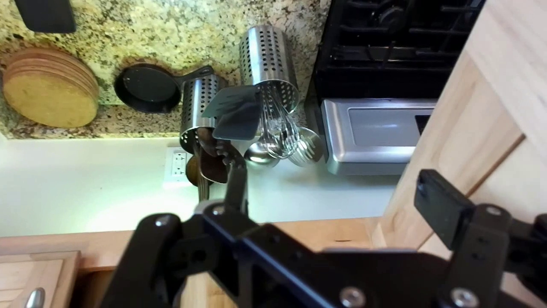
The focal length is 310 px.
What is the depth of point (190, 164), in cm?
72.0
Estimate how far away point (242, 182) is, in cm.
14.0
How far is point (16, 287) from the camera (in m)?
0.31
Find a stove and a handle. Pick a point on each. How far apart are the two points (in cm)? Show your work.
Stove: pixel (394, 39), depth ≈ 75.6 cm
Handle: pixel (204, 71), depth ≈ 76.7 cm
Difference in the image plane ≈ 46.7 cm
Depth difference = 76.7 - 75.6 = 1.1 cm
Total distance = sqrt(difference in the image plane^2 + depth difference^2) = sqrt(46.7^2 + 1.1^2) = 46.7 cm
